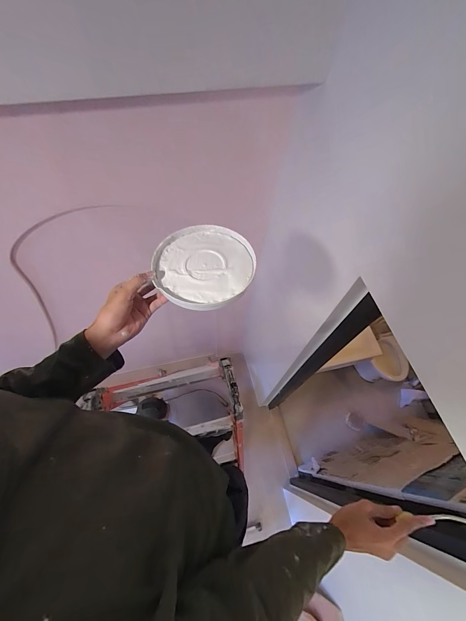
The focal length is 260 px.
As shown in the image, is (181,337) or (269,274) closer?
(269,274)

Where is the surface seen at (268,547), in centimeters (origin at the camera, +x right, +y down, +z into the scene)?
(5.7, 37.9, 42.0)

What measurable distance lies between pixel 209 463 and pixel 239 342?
5.226 ft

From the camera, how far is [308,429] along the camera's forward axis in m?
2.316

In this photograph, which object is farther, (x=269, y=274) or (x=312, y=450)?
(x=312, y=450)

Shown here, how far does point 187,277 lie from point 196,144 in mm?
705

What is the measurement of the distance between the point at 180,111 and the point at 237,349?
1681 mm

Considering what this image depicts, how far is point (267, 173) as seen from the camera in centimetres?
105.7

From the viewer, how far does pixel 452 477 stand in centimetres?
85.2

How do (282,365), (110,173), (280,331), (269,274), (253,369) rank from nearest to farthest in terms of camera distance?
(110,173) < (269,274) < (280,331) < (282,365) < (253,369)

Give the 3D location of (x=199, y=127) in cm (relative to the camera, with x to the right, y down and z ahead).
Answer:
(-10.6, -58.8, 84.5)

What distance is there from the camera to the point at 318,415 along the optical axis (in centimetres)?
235.6

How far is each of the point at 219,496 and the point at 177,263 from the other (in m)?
0.404

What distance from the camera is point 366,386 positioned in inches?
97.49

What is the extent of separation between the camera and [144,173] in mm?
1011

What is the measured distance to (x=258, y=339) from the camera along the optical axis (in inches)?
77.94

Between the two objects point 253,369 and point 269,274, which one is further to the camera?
point 253,369

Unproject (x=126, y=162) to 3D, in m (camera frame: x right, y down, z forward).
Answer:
(-0.389, -0.541, 0.960)

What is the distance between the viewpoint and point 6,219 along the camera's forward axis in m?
1.062

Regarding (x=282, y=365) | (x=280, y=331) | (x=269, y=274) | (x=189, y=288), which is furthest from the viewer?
(x=282, y=365)

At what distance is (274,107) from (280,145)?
0.152 m

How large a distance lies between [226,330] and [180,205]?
1.047m

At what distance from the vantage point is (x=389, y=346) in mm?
2246
